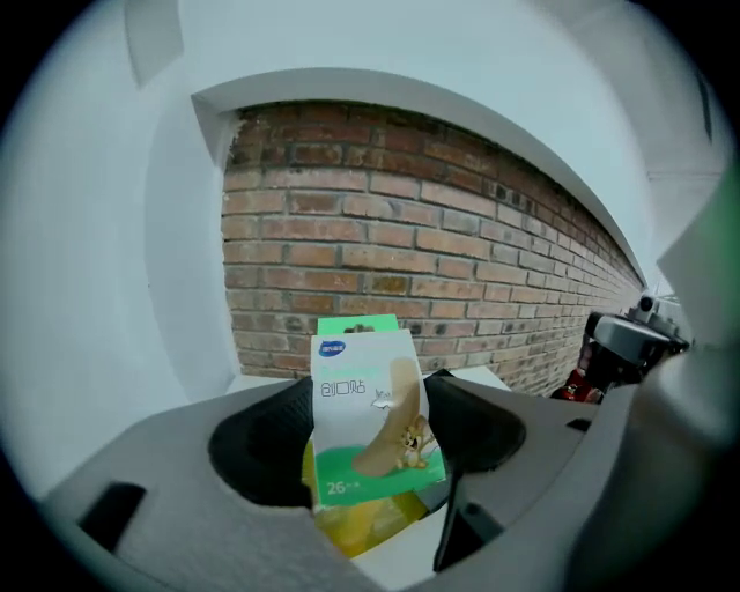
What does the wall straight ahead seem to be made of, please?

It seems to be made of reddish-brown bricks with pale mortar.

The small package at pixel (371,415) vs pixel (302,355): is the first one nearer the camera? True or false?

true

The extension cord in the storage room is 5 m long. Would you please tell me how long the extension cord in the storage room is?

The extension cord in the storage room is 5 m long.

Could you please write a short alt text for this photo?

A robot gripper holds a small white and green box in front of a brick wall.

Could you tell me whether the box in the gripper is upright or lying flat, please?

It is upright.

